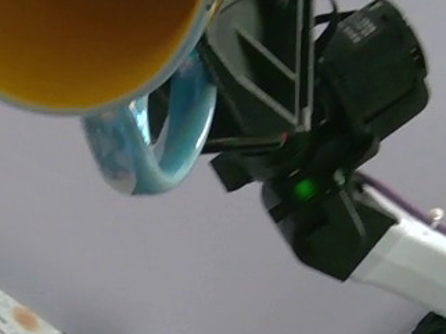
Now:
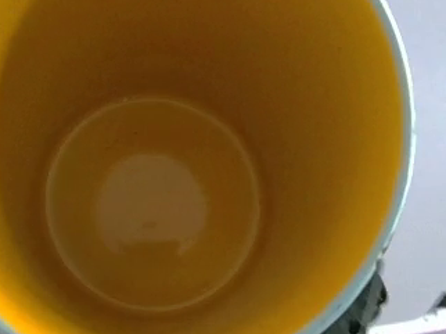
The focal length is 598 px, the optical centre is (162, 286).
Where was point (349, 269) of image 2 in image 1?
moved
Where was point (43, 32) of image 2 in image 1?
out of view
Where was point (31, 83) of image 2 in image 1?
out of view
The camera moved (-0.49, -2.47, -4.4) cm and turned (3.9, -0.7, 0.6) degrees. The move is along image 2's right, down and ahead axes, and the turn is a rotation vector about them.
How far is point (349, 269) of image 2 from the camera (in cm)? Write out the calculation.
In image 1: it moved, so can't triangulate
Depth by eye ≈ 9.7 cm
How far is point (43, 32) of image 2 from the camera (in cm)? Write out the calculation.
In image 1: out of view, so can't triangulate
Depth by eye ≈ 11.7 cm
